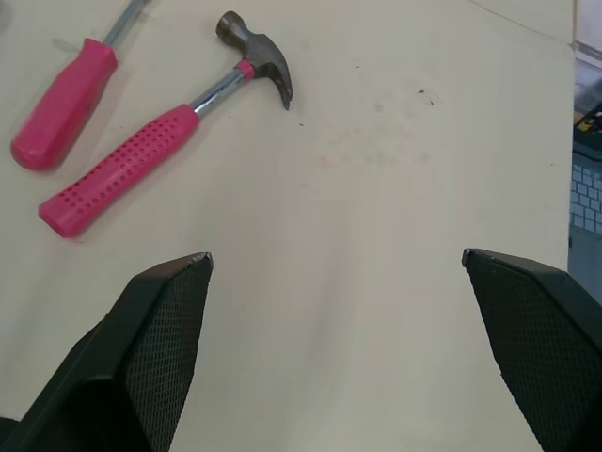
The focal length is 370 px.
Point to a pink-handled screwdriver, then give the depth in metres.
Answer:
(62,104), 0.203 metres

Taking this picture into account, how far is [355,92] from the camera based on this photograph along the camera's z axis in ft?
0.90

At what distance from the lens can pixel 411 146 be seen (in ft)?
0.89

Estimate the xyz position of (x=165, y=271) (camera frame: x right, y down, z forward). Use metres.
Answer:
(-0.029, 0.009, 0.078)

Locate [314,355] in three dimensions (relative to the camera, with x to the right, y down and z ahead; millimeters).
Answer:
(7, 72, 211)

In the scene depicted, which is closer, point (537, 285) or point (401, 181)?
point (537, 285)

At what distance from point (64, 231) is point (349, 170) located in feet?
0.57

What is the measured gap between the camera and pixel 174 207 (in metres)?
0.22

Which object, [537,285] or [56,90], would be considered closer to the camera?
[537,285]

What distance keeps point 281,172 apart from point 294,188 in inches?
0.54

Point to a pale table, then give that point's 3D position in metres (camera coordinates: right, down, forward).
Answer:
(376, 187), at (0.052, -0.028, 0.256)

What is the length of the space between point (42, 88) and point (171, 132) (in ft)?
0.28

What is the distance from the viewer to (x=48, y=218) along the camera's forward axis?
191mm

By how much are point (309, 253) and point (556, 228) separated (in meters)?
0.20

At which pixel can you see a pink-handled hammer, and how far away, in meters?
[166,134], 0.214 meters

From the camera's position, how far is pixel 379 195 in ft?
0.83

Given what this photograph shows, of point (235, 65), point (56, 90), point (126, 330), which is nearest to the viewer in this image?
point (126, 330)

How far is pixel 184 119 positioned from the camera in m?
0.22

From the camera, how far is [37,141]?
7.67 inches

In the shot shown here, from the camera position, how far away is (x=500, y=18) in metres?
0.33
